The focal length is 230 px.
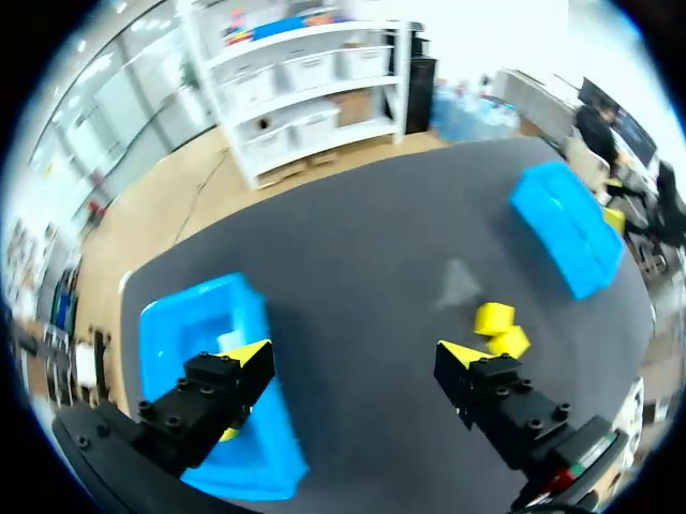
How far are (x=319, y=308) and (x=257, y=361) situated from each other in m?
0.165

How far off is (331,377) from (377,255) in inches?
6.23

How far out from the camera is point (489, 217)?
30.7cm

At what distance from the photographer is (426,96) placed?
128.2 centimetres

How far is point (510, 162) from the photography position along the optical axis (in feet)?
1.244

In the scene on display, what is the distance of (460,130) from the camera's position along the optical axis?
4.312 feet

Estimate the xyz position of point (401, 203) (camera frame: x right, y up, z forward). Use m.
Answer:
(0.072, 0.086, 0.324)

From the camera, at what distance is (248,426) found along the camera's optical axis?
0.623 feet

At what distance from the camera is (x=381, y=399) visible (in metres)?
0.206

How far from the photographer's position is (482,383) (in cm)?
6.7

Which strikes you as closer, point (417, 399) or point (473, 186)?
point (417, 399)

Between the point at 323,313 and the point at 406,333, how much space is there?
98 mm

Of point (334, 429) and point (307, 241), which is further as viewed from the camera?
point (307, 241)

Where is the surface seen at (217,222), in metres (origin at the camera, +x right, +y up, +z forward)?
(-0.235, 0.068, 0.334)

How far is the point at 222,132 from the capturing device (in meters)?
1.930

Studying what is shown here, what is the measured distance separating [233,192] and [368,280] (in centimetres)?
151.6

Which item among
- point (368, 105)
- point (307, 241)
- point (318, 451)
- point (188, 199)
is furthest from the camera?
point (188, 199)

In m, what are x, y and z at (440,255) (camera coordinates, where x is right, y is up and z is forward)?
(0.113, 0.008, 0.281)

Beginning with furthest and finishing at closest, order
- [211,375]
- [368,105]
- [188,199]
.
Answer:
[188,199] > [368,105] > [211,375]

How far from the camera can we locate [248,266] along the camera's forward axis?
29.1 centimetres

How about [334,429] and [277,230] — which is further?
[277,230]

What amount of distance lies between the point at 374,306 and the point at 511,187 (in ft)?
1.151

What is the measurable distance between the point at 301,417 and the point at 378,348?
0.117 meters
